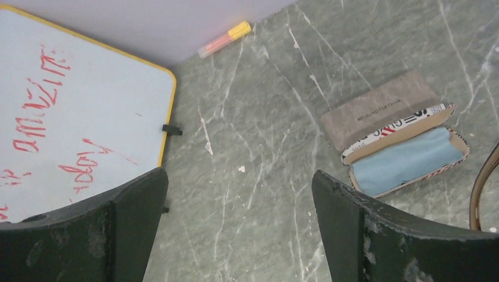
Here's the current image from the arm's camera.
the light blue cloth located at 411,158 approach depth from the fingertips	134 mm
left/right shift for the light blue cloth located at 411,158	right 241 mm
